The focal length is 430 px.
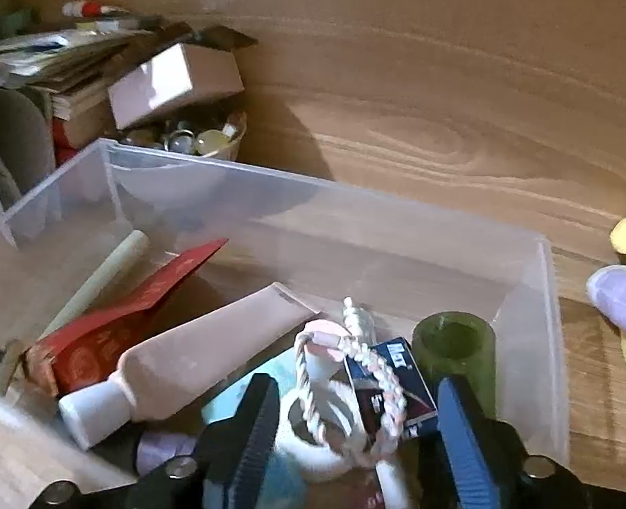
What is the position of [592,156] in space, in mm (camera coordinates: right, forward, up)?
(189, 241, 71)

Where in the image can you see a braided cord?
(364, 396)

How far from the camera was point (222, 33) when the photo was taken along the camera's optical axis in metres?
0.264

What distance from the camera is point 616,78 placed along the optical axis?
204 millimetres

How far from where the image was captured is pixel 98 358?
0.160 m

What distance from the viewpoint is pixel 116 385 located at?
0.489 feet

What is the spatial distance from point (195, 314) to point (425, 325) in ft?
0.426

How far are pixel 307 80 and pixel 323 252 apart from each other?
0.469 feet

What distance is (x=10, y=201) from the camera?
0.254m

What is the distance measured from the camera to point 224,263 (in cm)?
26.4

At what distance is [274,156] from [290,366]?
201mm

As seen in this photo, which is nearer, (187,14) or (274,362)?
(274,362)

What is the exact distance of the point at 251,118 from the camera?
12.98 inches

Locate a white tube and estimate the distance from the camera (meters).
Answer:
[198,355], 0.184 meters

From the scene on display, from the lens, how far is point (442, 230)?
0.197m

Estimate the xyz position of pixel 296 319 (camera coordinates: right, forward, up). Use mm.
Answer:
(-9, 228, -35)

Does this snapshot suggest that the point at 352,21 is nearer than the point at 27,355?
No

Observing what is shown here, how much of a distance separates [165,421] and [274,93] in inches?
9.63

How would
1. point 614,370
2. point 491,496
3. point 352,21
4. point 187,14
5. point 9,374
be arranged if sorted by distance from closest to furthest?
1. point 491,496
2. point 9,374
3. point 614,370
4. point 352,21
5. point 187,14
